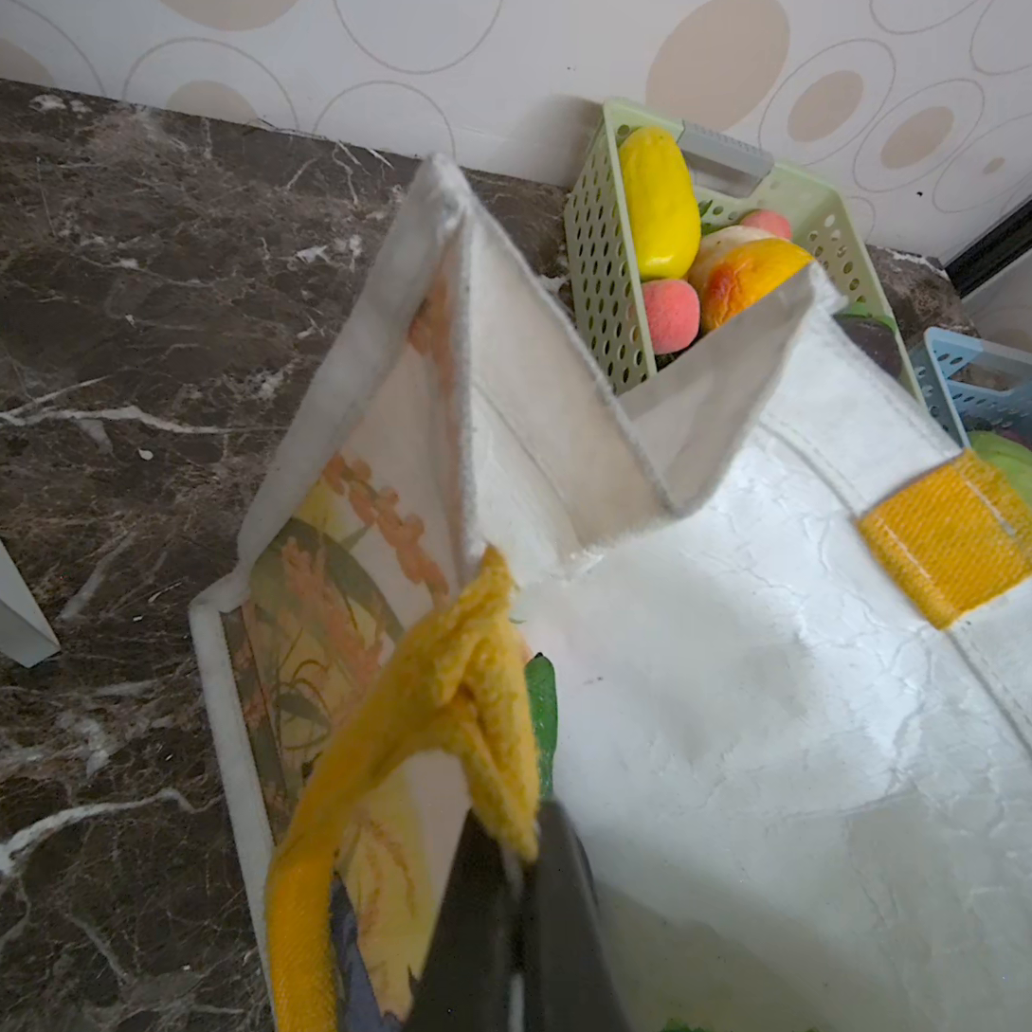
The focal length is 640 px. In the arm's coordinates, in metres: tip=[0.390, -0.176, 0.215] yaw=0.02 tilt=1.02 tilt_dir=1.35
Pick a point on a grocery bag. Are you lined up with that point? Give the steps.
Grocery bag: pixel (856, 768)
Spot straight below the gripper: (323, 863)
Error right in the picture ≈ 0.167 m
Error up in the picture ≈ 0.025 m
Picture right, in the arm's axes = (cos(yaw), sin(yaw)) = (cos(0.02), sin(0.02)) = (1.000, 0.020)
Picture up, in the arm's axes = (-sin(yaw), cos(yaw)) = (-0.020, 1.000)
Move = error right × picture right + error up × picture up = 0.167 × (1.000, 0.020) + 0.025 × (-0.020, 1.000) = (0.167, 0.028) m
Goal = tip + move = (0.390, -0.176) + (0.167, 0.028) = (0.557, -0.148) m
Length of the move = √(0.167² + 0.028²) = 0.169 m
Lined up (within 0.02 m)? 0.169 ≥ 0.02, so no
